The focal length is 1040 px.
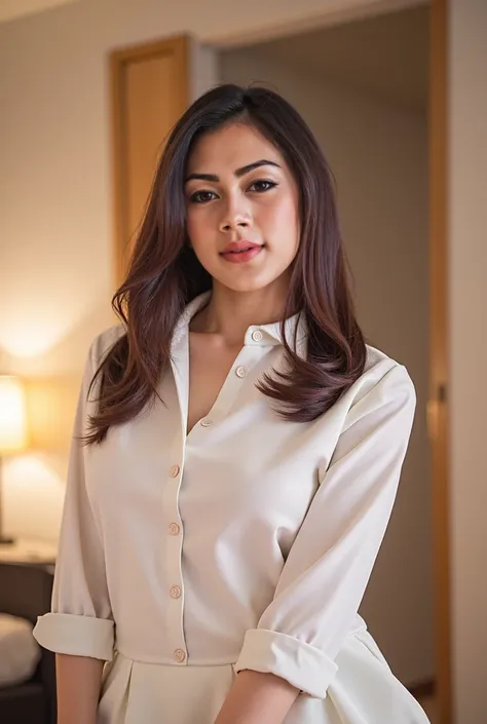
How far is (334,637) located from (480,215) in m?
1.75

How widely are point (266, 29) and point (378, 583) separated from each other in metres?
2.20

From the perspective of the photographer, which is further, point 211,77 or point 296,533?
point 211,77

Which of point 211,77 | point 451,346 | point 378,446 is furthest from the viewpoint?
point 211,77

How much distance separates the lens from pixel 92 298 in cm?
386

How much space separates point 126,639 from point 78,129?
270cm

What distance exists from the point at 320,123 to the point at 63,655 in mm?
3034

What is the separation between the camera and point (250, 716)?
4.53 ft

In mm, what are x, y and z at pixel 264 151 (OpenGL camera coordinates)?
(32, 320, -1577)

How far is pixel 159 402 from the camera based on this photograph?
1.61m

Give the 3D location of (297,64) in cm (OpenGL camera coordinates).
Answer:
(21, 118, -412)

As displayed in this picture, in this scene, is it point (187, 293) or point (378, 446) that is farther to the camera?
point (187, 293)

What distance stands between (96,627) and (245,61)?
2.72m

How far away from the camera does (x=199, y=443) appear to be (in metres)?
1.52

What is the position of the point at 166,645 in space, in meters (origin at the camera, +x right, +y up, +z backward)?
(-0.11, -0.41, -1.49)

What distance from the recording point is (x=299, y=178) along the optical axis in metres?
1.60

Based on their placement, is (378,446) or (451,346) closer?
(378,446)

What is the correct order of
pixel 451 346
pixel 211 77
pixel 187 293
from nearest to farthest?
1. pixel 187 293
2. pixel 451 346
3. pixel 211 77

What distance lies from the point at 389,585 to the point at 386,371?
2.92 meters

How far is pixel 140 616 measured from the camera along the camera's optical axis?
4.98 feet

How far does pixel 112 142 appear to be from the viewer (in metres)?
3.74

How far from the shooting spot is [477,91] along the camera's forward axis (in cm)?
289

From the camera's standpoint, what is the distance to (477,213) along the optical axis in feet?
9.54
